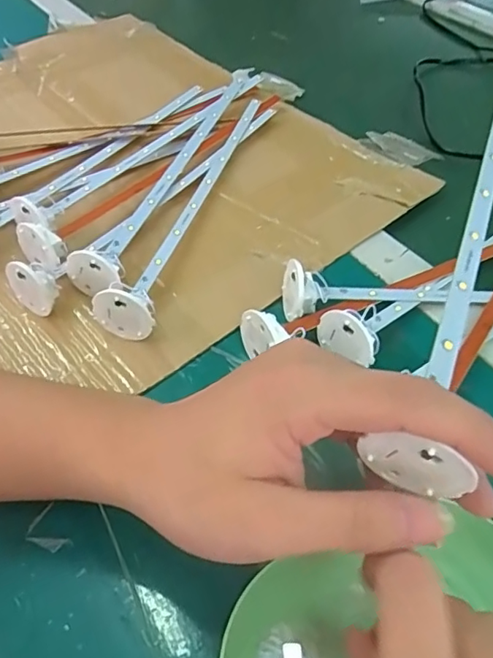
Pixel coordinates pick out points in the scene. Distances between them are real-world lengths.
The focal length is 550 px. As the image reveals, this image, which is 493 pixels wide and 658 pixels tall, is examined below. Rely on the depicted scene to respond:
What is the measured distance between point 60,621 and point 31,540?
0.131ft

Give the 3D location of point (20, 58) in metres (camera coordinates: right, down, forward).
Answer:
(-0.246, -0.295, 0.572)

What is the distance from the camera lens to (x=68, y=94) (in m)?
0.540

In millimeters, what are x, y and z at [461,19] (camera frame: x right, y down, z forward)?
(295, -424, 739)

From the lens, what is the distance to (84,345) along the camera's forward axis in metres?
0.335

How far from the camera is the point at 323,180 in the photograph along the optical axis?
1.484 ft

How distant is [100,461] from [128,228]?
0.704 ft

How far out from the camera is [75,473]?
0.215 meters

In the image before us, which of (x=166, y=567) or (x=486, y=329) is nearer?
(x=166, y=567)

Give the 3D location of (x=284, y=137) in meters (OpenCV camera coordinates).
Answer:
(0.034, -0.174, 0.490)

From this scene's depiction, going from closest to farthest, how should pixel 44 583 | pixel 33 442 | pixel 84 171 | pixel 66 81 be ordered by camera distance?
pixel 33 442 < pixel 44 583 < pixel 84 171 < pixel 66 81

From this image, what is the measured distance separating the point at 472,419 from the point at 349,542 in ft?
0.189

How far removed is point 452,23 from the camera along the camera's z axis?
734 millimetres

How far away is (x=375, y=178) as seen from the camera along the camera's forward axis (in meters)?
0.456

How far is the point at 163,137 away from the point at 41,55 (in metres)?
0.224

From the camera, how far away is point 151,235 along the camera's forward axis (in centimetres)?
39.8

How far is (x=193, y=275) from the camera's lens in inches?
14.65

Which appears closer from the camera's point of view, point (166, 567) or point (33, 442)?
point (33, 442)

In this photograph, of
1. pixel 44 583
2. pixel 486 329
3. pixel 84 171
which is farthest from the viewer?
pixel 84 171

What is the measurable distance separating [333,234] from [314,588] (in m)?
0.245

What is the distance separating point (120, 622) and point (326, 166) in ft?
1.221

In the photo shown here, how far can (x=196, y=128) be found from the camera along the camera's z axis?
0.476m

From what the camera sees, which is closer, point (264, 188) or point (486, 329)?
point (486, 329)
